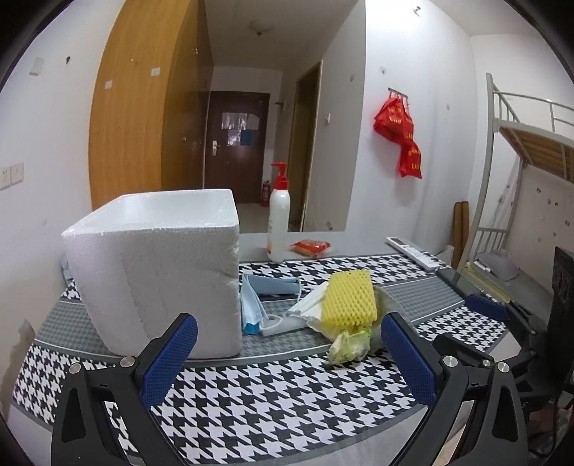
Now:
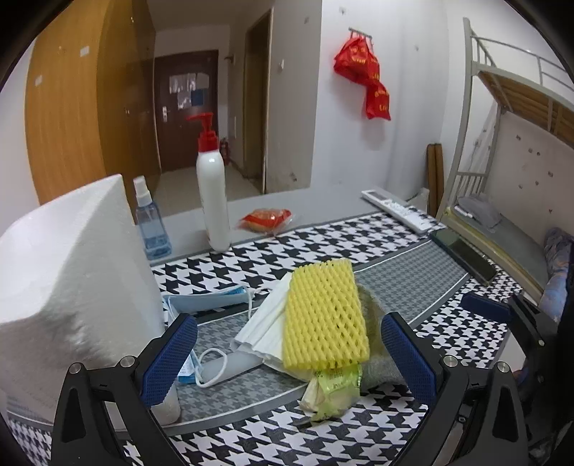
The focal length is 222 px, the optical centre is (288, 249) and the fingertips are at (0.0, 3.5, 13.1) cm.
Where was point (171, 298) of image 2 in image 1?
[249, 276]
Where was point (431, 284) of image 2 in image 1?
[430, 303]
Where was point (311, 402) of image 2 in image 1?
[336, 347]
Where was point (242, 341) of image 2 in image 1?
[293, 311]
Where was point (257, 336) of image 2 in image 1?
[304, 309]
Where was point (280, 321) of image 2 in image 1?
[320, 303]
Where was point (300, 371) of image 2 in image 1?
[331, 331]
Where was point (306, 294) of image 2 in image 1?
[339, 286]
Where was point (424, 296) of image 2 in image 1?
[423, 309]
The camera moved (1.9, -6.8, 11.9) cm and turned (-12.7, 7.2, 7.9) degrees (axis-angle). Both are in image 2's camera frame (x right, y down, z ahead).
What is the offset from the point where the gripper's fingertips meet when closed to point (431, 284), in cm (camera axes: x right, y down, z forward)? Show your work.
Match in image 1: (430, 303)
Lens distortion: large, but it has little effect on this depth
Corrected for the turn = (430, 303) rotated by (12.7, -7.2, -7.9) degrees = (393, 235)
Shift in y = 235 − 284 = -49 px
Pixels from centre = 235 − 249 = -14 px
Depth = (focal length × move down − pixels from centre × move ahead) ÷ shift = (222 × (-6.8) − (-14) × 11.9) ÷ (-49) = (-1509.6 − (-166.6)) ÷ (-49) = -1343 ÷ (-49) = 27.4 cm
Right of the camera ≈ 21.1 cm
Down from the camera ≈ 5.2 cm
Offset = (right, down, depth) − fingertips = (21.1, 5.2, 27.4) − (0.0, 3.5, 13.1) = (21.1, 1.7, 14.3) cm
Between the fingers? no
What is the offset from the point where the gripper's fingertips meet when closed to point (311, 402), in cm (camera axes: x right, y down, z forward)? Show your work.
Match in image 1: (336, 347)
Lens distortion: too large to triangulate
Depth ≈ 14.4 cm
Right of the camera ≈ 1.8 cm
Down from the camera ≈ 12.2 cm
Offset = (right, down, depth) − fingertips = (1.8, 12.2, 14.4) − (0.0, 3.5, 13.1) = (1.8, 8.7, 1.3) cm
Between the fingers? no
